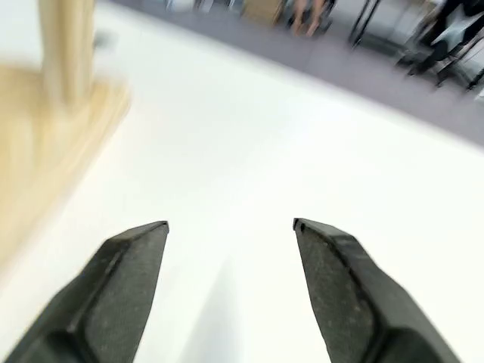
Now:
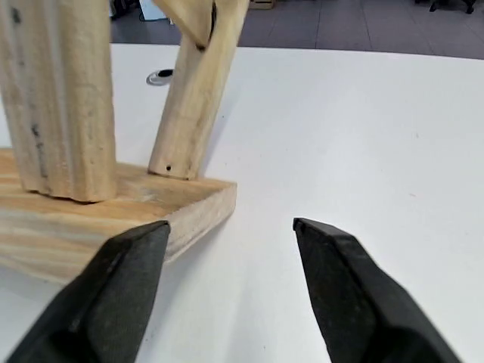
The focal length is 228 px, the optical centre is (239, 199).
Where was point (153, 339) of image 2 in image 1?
out of view
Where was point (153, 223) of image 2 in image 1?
on the gripper
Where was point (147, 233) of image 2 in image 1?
on the gripper
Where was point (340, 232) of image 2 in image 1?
on the gripper
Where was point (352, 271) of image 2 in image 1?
on the gripper
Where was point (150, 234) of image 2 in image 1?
on the gripper
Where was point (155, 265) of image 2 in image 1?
on the gripper
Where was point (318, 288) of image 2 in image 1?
on the gripper
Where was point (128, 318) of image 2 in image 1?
on the gripper
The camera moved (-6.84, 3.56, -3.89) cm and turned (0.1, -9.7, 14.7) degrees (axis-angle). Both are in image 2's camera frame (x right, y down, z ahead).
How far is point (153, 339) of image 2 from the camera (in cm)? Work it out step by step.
Same point in image 1: out of view, so can't triangulate
Depth by eye ≈ 15.5 cm
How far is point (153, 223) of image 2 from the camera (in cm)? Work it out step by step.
Same point in image 1: it moves with the camera, so can't triangulate
Depth by eye ≈ 9.3 cm
